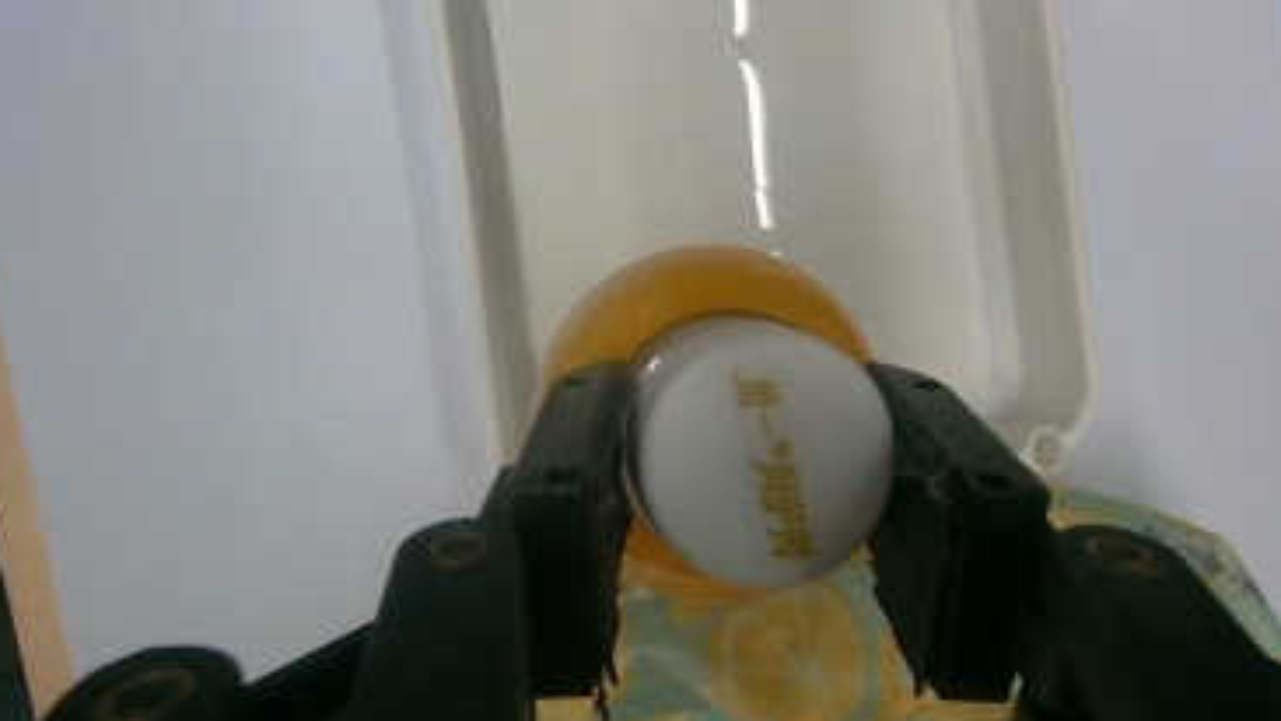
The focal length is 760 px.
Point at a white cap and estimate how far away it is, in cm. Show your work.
Pixel: (764, 453)
Opposite edges: (761, 323), (761, 586)
Span in the image = 586 − 323 = 263 px
Actual span ≈ 3.1 cm
Depth = focal length × actual span / span in the image = 760 × 3.1 / 263 = 9.0 cm
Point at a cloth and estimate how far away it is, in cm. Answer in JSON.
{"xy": [768, 715], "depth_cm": 19.2}
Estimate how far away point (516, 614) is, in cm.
6.3
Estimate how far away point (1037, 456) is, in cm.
26.1
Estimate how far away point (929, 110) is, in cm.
28.5
